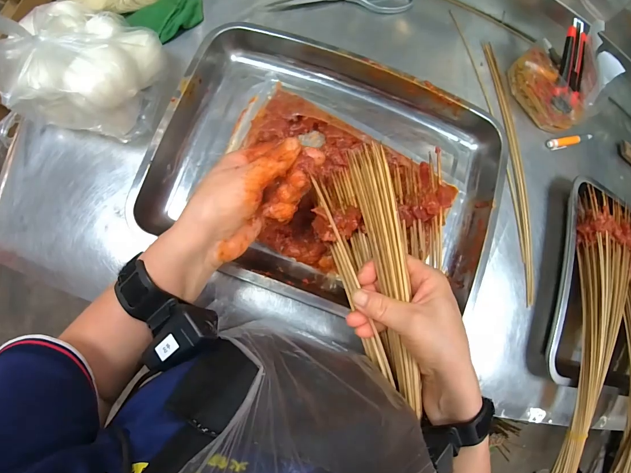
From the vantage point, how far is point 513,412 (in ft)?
1.277

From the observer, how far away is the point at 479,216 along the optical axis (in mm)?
393

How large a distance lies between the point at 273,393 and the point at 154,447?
77 millimetres

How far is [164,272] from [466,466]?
319 mm

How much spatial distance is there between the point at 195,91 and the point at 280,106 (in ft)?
0.333

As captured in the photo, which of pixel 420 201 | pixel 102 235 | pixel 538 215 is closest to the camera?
pixel 420 201

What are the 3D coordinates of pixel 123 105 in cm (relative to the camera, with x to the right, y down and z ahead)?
(-19.8, -14.7, 31.9)

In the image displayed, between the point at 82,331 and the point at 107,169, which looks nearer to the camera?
the point at 82,331

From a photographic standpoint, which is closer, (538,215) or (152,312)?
(152,312)

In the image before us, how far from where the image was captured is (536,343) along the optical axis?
41.2cm

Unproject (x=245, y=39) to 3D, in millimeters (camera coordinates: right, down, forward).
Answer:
(-79, -254, 395)

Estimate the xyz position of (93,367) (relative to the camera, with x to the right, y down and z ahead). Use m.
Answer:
(-0.180, 0.106, 0.233)

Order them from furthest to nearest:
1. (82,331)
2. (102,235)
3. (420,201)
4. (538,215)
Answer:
1. (538,215)
2. (102,235)
3. (420,201)
4. (82,331)

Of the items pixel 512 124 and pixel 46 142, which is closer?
pixel 46 142

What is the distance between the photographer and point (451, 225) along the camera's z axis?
0.406 metres

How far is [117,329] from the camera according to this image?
242 mm

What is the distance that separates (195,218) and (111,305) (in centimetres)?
10.3

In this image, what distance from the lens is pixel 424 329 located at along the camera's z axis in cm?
25.3

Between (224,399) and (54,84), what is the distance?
1.106 feet

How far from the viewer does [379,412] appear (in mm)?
222

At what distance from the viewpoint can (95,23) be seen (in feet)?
1.041

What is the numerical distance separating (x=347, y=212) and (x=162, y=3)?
16.10 inches

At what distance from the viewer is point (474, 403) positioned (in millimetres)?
256
